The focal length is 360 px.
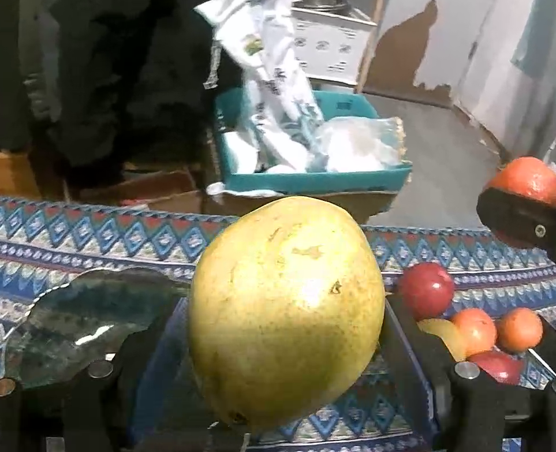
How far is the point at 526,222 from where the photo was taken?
0.123m

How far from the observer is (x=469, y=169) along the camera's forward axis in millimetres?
1394

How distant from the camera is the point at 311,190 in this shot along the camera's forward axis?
0.603 meters

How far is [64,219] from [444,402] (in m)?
0.457

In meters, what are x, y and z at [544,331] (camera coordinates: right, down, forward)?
(0.397, 0.165, 0.405)

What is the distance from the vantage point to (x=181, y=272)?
15.63 inches

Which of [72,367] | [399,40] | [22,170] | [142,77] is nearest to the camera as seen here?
[72,367]

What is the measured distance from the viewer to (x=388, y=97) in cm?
173.5

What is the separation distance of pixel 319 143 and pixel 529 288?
454 millimetres

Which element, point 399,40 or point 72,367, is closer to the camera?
point 72,367

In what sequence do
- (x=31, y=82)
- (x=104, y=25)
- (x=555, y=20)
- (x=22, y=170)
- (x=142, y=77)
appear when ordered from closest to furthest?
(x=104, y=25) < (x=31, y=82) < (x=142, y=77) < (x=22, y=170) < (x=555, y=20)

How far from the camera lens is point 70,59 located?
42.9 centimetres

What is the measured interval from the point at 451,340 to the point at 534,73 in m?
1.646

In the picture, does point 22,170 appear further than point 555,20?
No

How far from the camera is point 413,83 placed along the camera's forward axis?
66.89 inches

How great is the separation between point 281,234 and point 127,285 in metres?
0.296

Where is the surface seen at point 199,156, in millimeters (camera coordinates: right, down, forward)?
(-185, -163, 808)

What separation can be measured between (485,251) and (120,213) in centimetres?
53.2

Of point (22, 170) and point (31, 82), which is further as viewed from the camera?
point (22, 170)

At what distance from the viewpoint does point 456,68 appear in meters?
1.638

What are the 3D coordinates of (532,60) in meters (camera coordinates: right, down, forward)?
(1.240, -0.784, 1.255)

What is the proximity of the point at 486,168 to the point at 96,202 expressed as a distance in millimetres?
1567

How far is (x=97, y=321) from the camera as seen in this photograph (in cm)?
33.7
